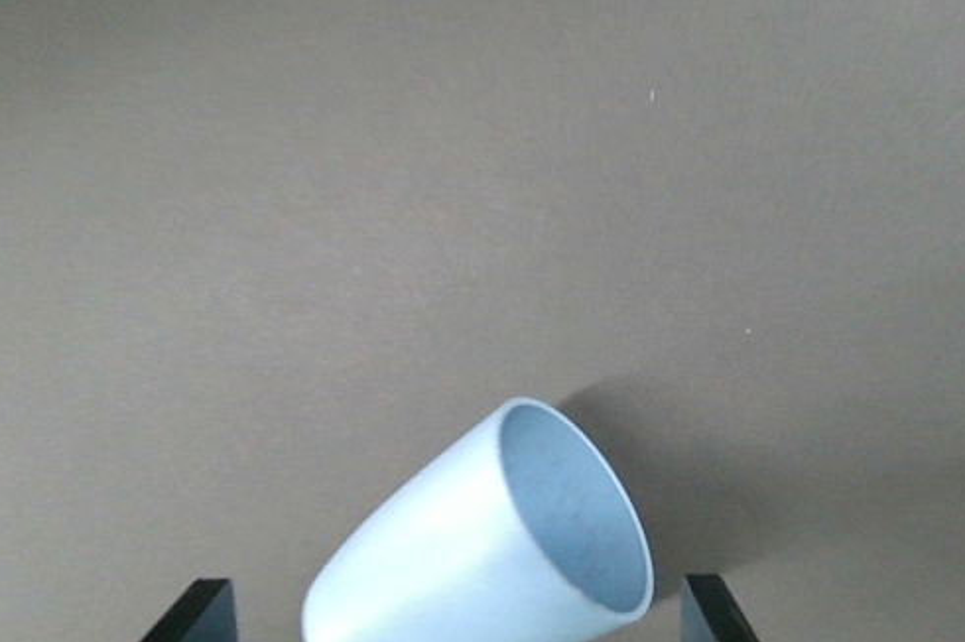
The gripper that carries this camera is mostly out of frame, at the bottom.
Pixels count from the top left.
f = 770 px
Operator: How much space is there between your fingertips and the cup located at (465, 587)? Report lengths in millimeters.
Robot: 41 millimetres
